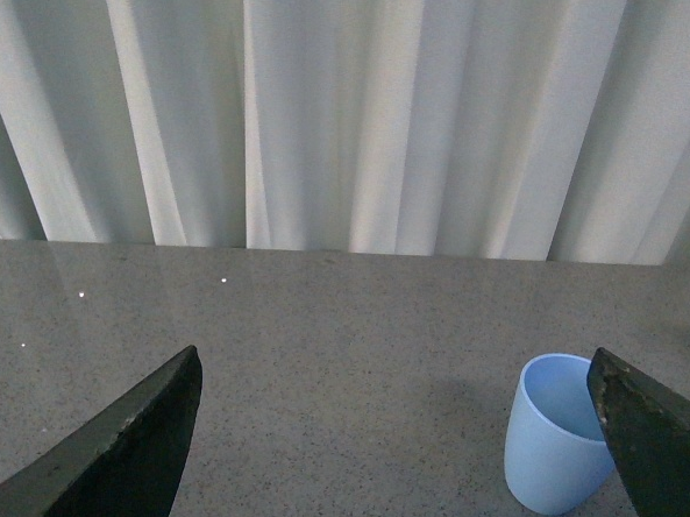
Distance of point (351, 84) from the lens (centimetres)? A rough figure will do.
The depth is 56 centimetres.

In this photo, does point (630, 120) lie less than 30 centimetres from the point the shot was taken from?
No.

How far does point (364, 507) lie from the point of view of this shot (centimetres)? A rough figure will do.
Looks like 34 centimetres.

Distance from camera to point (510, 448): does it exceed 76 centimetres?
No.

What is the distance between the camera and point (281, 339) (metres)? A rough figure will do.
Roughly 0.50 metres.

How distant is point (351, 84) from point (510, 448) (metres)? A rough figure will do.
approx 0.43 metres

